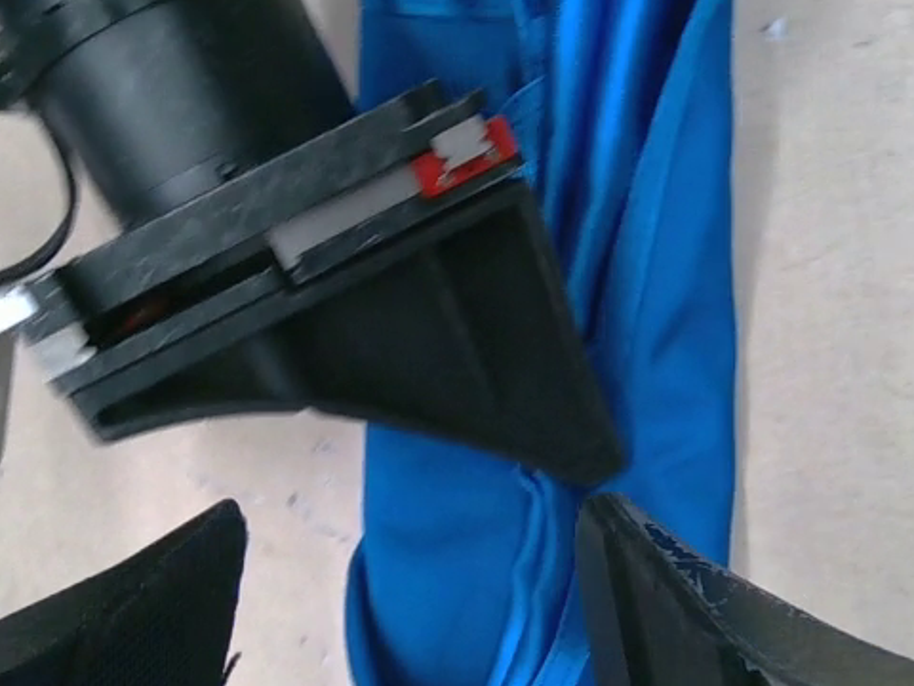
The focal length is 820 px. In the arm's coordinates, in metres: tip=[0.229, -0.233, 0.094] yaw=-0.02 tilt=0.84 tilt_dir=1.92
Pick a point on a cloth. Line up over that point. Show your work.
Cloth: at (574, 21)
Going straight down, the gripper lands at: (546, 453)
Error right in the image: about 0.011 m
Error up in the image: about 0.108 m
Image right, in the arm's axes = (cos(yaw), sin(yaw)) = (cos(-0.02), sin(-0.02)) = (1.000, -0.020)
Image up, in the arm's axes = (-sin(yaw), cos(yaw)) = (0.020, 1.000)
Move = error right * image right + error up * image up = 0.011 * (1.000, -0.020) + 0.108 * (0.020, 1.000) = (0.013, 0.108) m
New position = tip + move = (0.229, -0.233) + (0.013, 0.108) = (0.242, -0.125) m
Distance to move = sqrt(0.013^2 + 0.108^2) = 0.109 m
Lined up before the move (within 0.02 m)? 0.109 >= 0.02, so no
